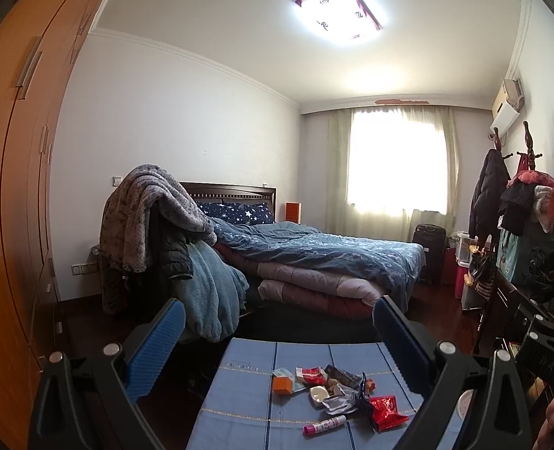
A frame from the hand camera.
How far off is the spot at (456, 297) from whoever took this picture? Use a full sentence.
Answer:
The z-distance from the camera to the spot at (456, 297) is 6.5 ft.
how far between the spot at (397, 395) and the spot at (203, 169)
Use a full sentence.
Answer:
As the crow flies, the spot at (397, 395) to the spot at (203, 169) is 8.4 ft.
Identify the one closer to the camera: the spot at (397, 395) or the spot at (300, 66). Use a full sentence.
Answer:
Of the spot at (300, 66) and the spot at (397, 395), the one nearer the lens is the spot at (397, 395).
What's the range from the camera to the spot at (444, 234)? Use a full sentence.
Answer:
The spot at (444, 234) sits 7.9 ft from the camera.
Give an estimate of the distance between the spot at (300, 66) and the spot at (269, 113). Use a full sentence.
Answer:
The distance of the spot at (300, 66) from the spot at (269, 113) is about 3.1 ft.
